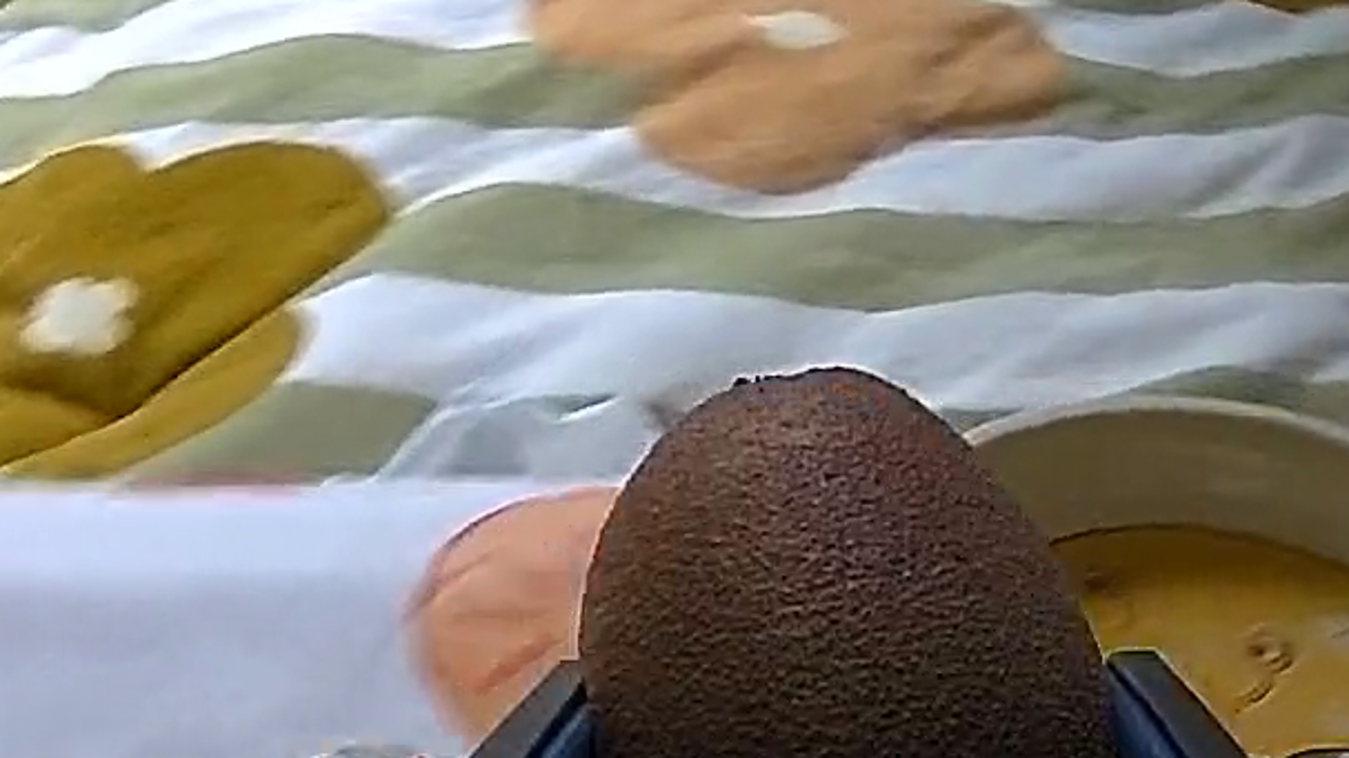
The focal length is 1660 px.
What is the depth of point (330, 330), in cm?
69.2
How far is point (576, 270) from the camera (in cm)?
74.7
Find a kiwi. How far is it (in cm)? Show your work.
Position in the image: (845, 681)
Edge pixels: (597, 732), (1102, 672)
Apparent size = sqrt((1102 - 597)^2 + (732 - 672)^2) = 509 px
True size ≈ 4.2 cm
Distance = focal length * true size / apparent size = 1660 * 4.2 / 509 = 13.7 cm
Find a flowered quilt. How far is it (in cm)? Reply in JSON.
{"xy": [154, 90], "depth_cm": 83.2}
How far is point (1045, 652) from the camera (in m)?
0.13
